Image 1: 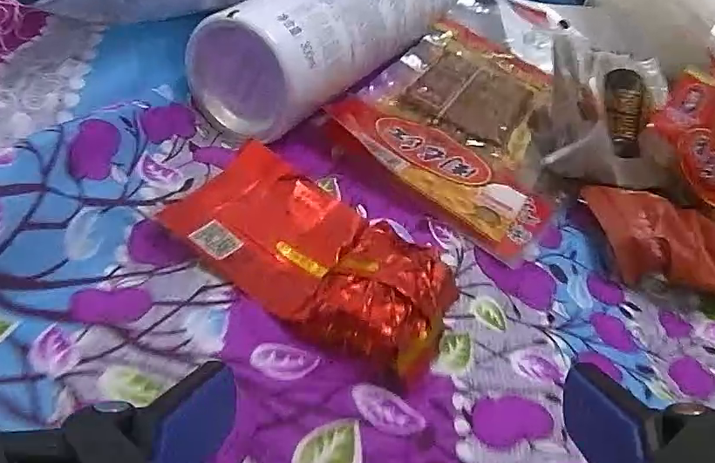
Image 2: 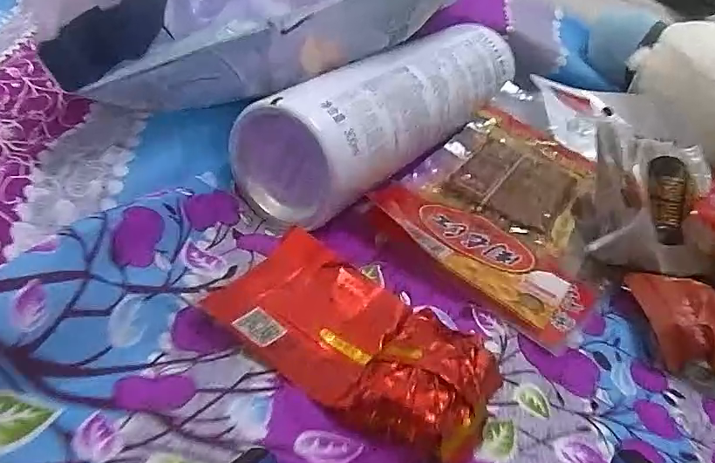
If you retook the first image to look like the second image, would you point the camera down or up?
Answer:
Up
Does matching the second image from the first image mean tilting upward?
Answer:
Yes
